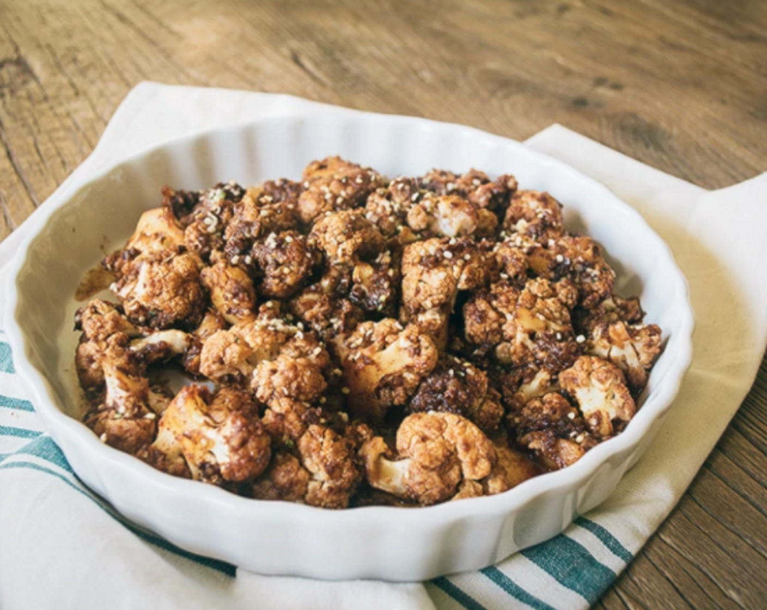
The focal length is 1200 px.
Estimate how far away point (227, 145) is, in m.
0.636
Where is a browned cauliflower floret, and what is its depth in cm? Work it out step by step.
Location: (428, 457)
Edge pixels: (366, 469), (492, 445)
Size in the image = √((492 − 366)² + (469 − 445)²) = 128 px
Physical size ≈ 4.8 cm
Depth = focal length × physical size / size in the image = 1200 × 4.8 / 128 = 45.0 cm
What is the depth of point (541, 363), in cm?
50.0
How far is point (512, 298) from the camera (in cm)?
51.0
